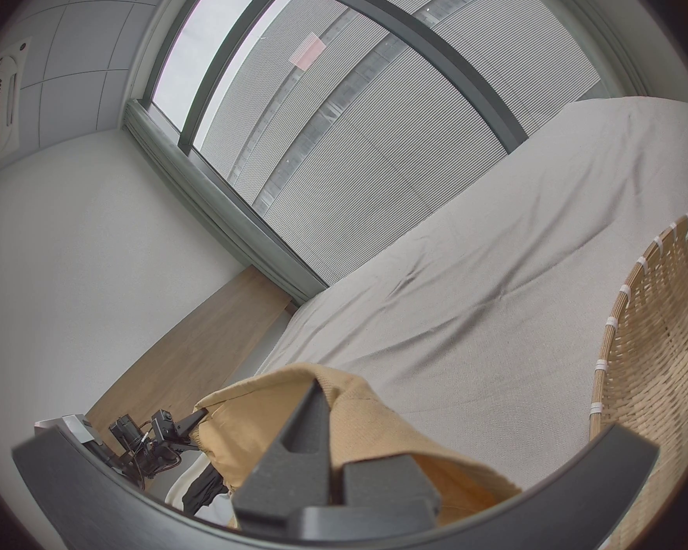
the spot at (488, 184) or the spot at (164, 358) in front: The spot at (488, 184).
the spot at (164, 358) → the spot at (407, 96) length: 67.2in.
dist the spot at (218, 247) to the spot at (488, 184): 63.3in.
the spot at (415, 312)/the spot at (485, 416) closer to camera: The spot at (485, 416).
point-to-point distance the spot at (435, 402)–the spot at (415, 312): 8.5in.
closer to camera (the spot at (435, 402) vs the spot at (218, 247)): The spot at (435, 402).
